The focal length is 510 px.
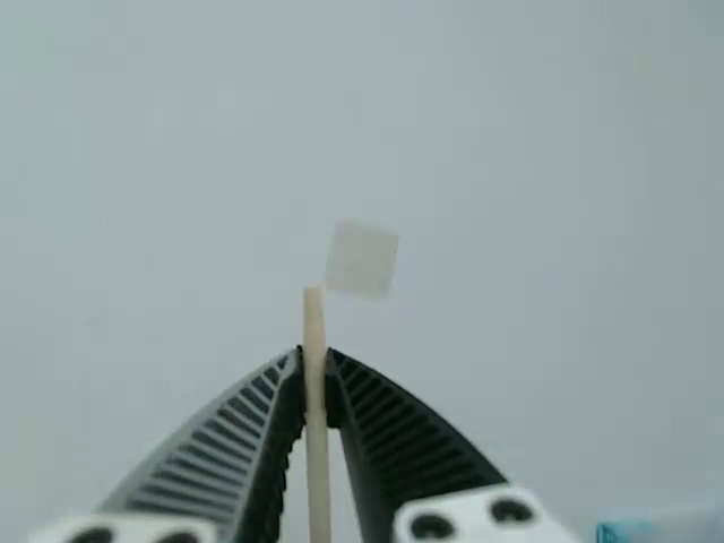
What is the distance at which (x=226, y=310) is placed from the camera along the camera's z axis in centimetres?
38.2

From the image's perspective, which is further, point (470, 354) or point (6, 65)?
point (470, 354)

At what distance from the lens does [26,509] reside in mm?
349

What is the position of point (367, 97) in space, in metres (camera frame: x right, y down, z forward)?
(0.005, -0.140, 0.399)

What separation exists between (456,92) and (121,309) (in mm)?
306

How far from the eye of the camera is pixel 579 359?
469mm

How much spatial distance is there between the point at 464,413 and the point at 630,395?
169mm

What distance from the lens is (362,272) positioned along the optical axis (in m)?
0.412

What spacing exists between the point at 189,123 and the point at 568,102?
309 millimetres

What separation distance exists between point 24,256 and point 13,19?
15.2cm

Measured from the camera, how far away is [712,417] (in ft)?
1.657

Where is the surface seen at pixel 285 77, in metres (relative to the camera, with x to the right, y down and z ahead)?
(-0.056, -0.148, 0.379)

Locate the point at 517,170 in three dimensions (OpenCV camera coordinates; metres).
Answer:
(0.133, -0.091, 0.435)

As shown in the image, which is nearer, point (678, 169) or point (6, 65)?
point (6, 65)

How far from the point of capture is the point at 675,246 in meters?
0.473

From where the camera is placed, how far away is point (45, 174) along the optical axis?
34.2 centimetres

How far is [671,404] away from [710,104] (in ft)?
0.921

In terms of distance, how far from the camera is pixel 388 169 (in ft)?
1.343

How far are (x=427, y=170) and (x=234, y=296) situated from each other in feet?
0.604

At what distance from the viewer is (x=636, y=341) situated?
1.564 ft
